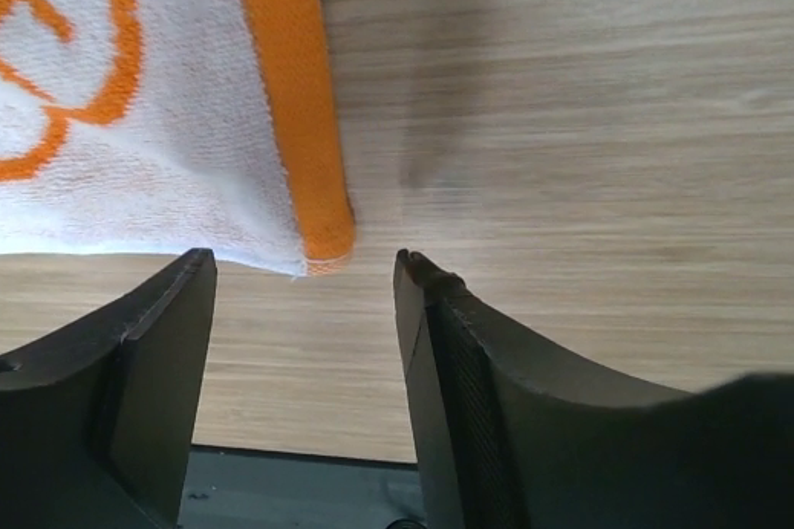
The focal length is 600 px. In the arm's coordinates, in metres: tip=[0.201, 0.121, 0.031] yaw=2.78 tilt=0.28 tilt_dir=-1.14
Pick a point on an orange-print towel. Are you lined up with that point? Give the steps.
Orange-print towel: at (74, 55)
Where the gripper would land: (317, 214)
Error right in the picture ≈ -0.061 m
Error up in the picture ≈ 0.041 m
Picture right, in the arm's axes = (cos(yaw), sin(yaw)) = (cos(2.78), sin(2.78)) = (-0.935, 0.354)
Picture up, in the arm's axes = (-sin(yaw), cos(yaw)) = (-0.354, -0.935)
Move = error right * picture right + error up * picture up = -0.061 * (-0.935, 0.354) + 0.041 * (-0.354, -0.935) = (0.043, -0.060) m
Target = tip + move = (0.201, 0.121) + (0.043, -0.060) = (0.244, 0.061) m
Length of the move = sqrt(0.043^2 + (-0.060)^2) = 0.074 m
Lined up (within 0.02 m)? 0.074 >= 0.02, so no
